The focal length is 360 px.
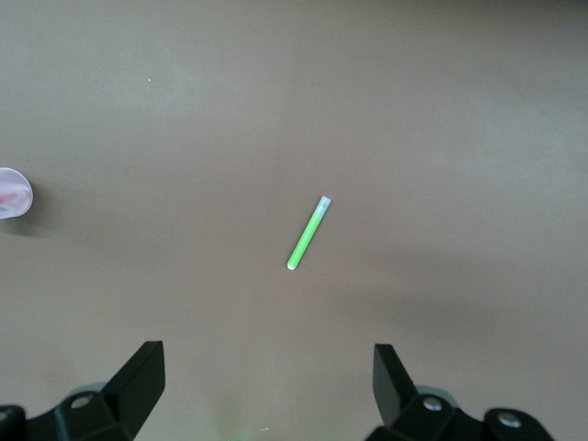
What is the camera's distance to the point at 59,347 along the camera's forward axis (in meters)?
0.64

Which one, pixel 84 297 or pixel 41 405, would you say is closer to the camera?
pixel 84 297

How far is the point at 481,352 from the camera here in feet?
2.03

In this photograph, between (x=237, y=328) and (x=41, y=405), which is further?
(x=41, y=405)

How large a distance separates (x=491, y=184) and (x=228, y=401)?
59.4 cm

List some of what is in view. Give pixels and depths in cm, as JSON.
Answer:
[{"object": "green pen", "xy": [308, 234], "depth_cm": 58.2}]

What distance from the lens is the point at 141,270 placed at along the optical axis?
1.996ft

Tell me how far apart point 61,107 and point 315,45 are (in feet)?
1.35

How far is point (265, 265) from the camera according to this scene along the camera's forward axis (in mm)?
600

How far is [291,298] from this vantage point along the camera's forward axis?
0.61 metres

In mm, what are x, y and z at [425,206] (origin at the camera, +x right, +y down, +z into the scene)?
(209, -25, 572)

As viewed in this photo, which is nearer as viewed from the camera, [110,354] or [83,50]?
[83,50]

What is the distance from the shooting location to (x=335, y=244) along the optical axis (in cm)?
58.9

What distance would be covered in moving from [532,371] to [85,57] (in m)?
0.91

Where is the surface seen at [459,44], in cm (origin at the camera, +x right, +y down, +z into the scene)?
(24.3, -26.4, 52.3)

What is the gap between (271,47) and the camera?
0.53 m

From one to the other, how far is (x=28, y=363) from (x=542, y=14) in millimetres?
1031

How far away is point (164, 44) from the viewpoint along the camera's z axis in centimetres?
53.5
